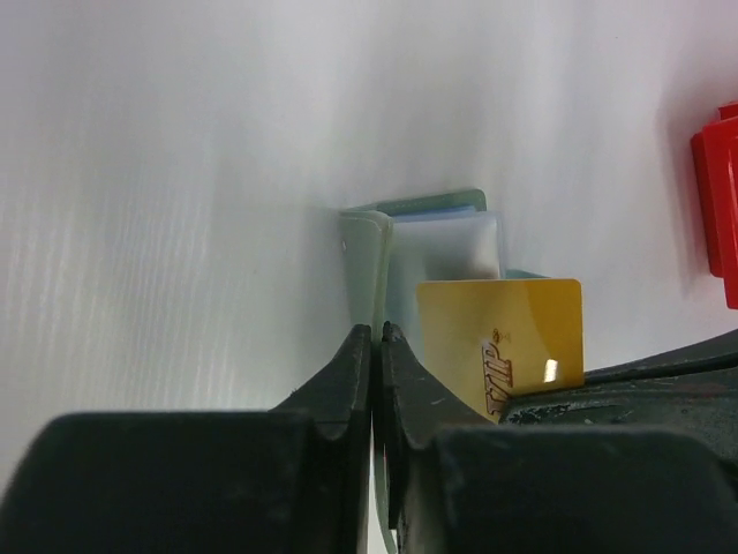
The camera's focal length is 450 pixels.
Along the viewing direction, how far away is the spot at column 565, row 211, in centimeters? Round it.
Close to 25 cm.
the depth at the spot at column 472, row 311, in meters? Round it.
Roughly 0.16 m from the viewpoint.
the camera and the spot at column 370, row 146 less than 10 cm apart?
Nope.
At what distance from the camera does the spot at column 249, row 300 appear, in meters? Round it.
Depth: 0.18 m.
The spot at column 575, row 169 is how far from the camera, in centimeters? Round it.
Roughly 25 cm from the viewpoint.
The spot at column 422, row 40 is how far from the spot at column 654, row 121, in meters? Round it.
Roughly 0.16 m in a straight line.
